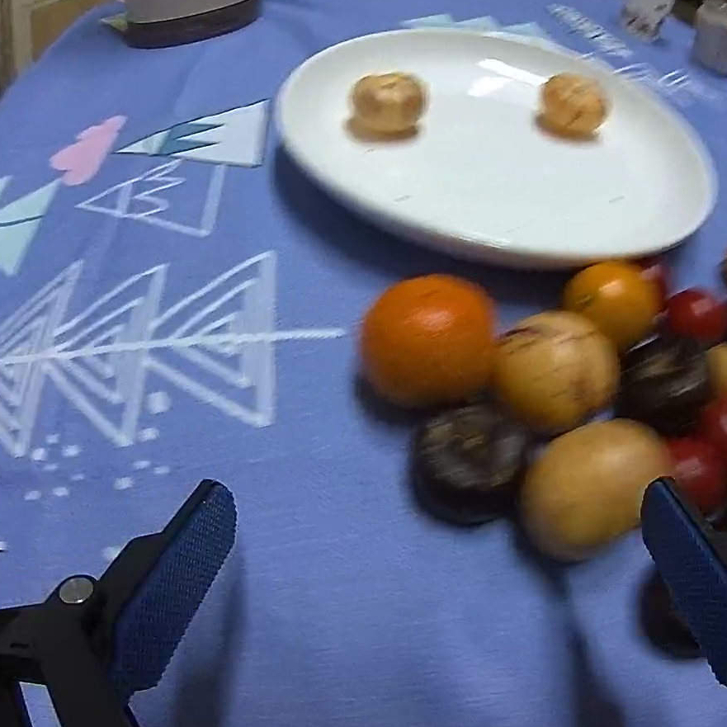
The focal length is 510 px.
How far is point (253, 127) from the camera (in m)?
0.293
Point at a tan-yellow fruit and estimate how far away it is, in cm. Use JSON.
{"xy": [572, 107], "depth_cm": 28.7}
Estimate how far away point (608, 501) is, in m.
0.130
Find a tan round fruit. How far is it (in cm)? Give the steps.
Location: (554, 371)
Opposite edges: (513, 412), (596, 328)
Size in pixels = √((596 - 513)² + (412 - 328)²) = 118 px
True size ≈ 4.1 cm
Depth = focal length · true size / size in pixels = 510 · 4.1 / 118 = 17.7 cm
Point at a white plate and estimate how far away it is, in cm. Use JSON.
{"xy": [480, 186], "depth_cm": 26.2}
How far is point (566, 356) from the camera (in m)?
0.165
